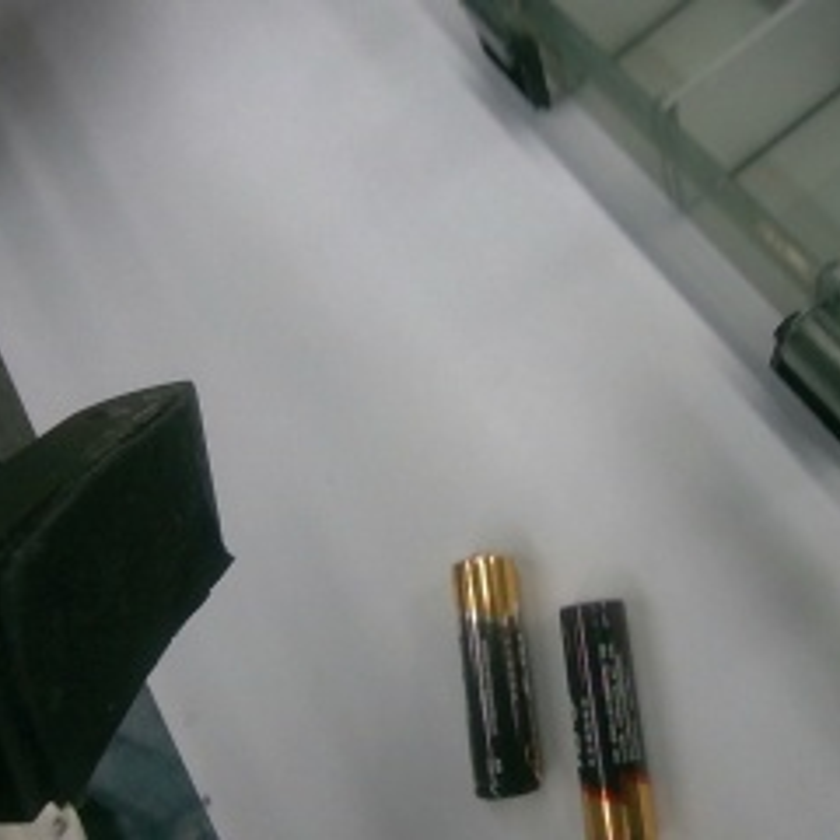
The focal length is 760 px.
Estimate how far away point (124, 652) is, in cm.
7.1
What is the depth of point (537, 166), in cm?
19.9
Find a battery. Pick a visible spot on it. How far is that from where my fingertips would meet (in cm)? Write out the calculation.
Where the fingertips would meet: at (594, 464), depth ≈ 11.2 cm
Battery: at (593, 621), depth ≈ 15.6 cm
Ahead = object depth - fingertip depth = 15.6 - 11.2 = 4.4 cm
Right of the fingertips ≈ 0.3 cm
Down from the fingertips ≈ 3.5 cm
Straight-line distance = √(ahead² + right² + down²) = √(4.4² + 0.3² + 3.5²) = 5.6 cm
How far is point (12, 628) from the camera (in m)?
0.056
